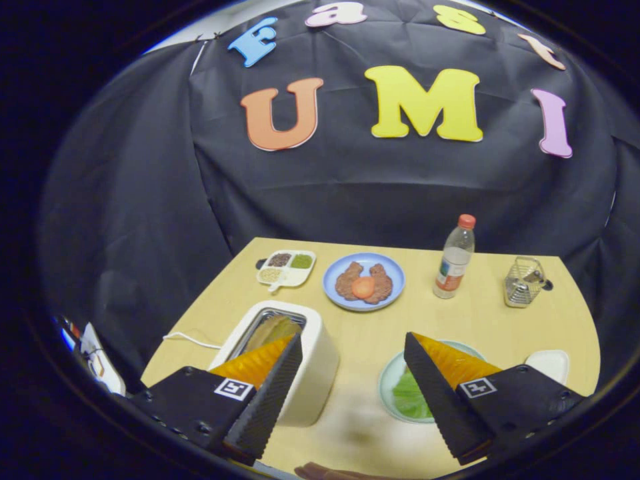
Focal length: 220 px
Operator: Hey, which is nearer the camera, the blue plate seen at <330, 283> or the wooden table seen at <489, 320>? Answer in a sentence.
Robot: The wooden table is nearer.
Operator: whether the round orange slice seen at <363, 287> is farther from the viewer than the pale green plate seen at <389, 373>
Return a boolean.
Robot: True
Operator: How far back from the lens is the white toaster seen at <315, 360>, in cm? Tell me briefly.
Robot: Estimated at 23.6 cm.
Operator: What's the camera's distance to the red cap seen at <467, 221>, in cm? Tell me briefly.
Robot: 32.1 cm or so.
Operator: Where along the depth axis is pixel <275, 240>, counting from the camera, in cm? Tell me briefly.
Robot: Depth: 83.5 cm.
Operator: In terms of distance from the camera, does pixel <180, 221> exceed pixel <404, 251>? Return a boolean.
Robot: True
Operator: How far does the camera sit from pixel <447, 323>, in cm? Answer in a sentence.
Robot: I'd estimate 36.9 cm.
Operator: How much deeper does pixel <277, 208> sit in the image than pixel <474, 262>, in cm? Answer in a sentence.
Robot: Pixel <277, 208> is farther by 30.8 cm.
